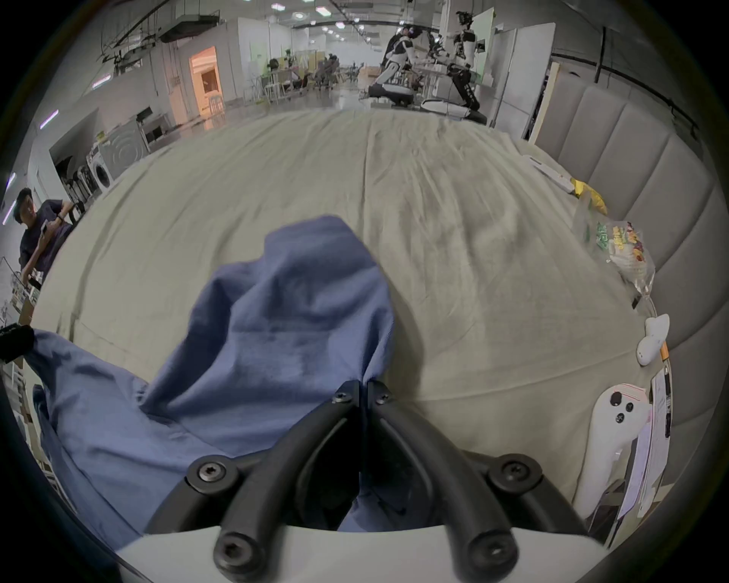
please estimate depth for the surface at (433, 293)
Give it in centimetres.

16

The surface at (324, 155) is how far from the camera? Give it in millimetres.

287

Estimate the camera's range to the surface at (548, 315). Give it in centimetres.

15

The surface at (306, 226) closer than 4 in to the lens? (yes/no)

no

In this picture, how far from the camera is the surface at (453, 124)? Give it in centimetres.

47

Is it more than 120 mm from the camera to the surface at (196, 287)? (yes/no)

yes

